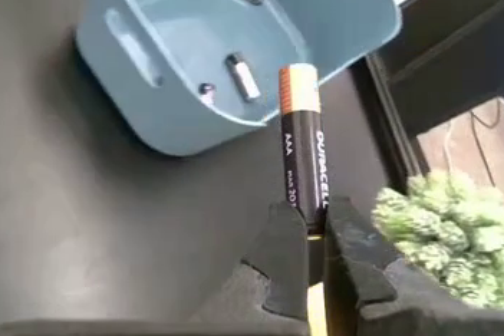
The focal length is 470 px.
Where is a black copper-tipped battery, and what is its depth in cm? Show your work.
Location: (299, 98)
Edges: (284, 151), (325, 148)
Span in the image = sqrt((325 - 284)**2 + (151 - 148)**2) = 41 px
Real span ~ 1.0 cm
Depth = focal length * real span / span in the image = 470 * 1.0 / 41 = 11.5 cm
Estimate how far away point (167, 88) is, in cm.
30.7
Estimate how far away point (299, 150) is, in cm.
11.1
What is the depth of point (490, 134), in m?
2.499
